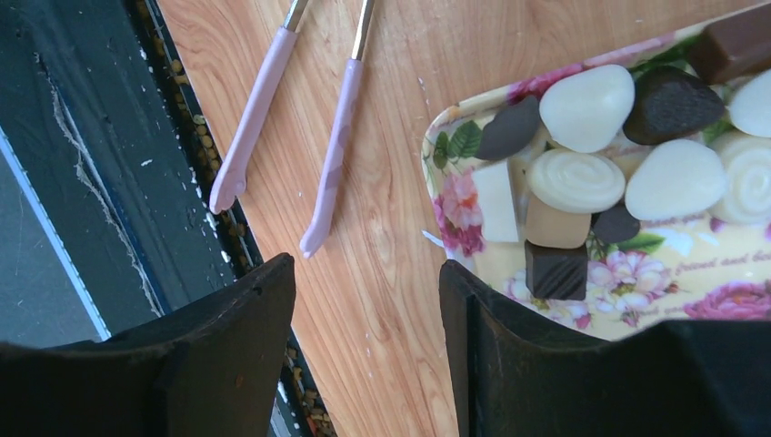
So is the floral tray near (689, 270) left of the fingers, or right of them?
Pretty sure it's right.
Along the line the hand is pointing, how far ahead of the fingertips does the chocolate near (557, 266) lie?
0.6 inches forward.
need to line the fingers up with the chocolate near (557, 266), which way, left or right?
Right!
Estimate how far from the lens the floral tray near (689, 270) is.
The floral tray near (689, 270) sits about 6.9 inches away.
